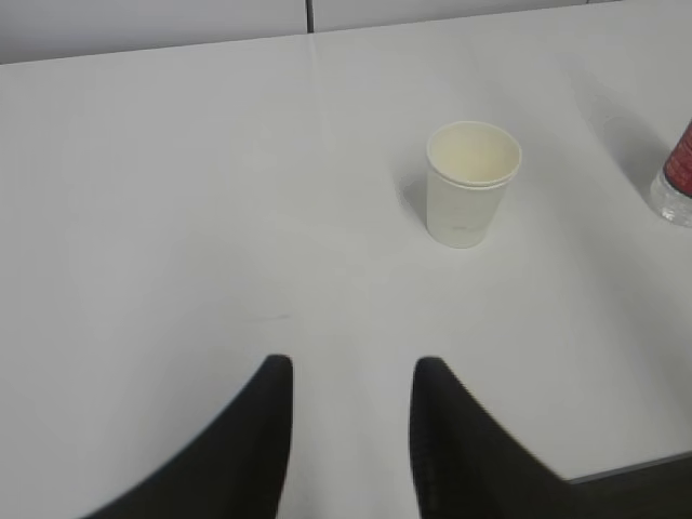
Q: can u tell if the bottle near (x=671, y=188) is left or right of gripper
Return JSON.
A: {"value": "right"}
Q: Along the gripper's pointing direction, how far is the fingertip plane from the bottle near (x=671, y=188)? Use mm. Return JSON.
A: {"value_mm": 340}
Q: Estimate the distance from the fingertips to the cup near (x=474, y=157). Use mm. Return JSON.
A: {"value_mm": 348}
